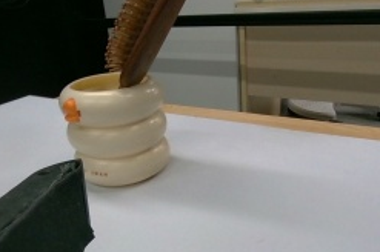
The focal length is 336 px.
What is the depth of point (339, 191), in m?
0.31
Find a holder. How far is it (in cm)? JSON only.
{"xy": [114, 130], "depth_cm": 31.4}
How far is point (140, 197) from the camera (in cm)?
32.2
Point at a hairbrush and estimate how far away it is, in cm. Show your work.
Pixel: (150, 19)
Edges: (121, 7), (168, 31)
Size in the image = √((168 - 121)² + (31 - 7)²) = 53 px
True size ≈ 4.5 cm
Depth = focal length · true size / size in the image = 336 · 4.5 / 53 = 28.5 cm
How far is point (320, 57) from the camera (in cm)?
139.0
